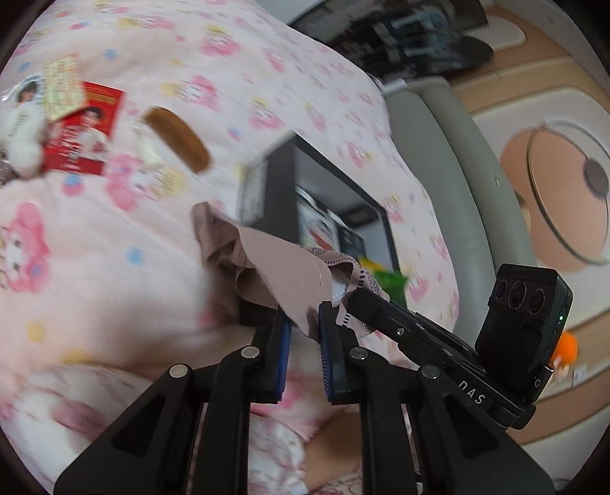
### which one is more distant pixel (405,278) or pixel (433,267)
pixel (433,267)

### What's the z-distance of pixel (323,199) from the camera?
44.0 centimeters

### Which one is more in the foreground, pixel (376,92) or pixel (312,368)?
pixel (312,368)

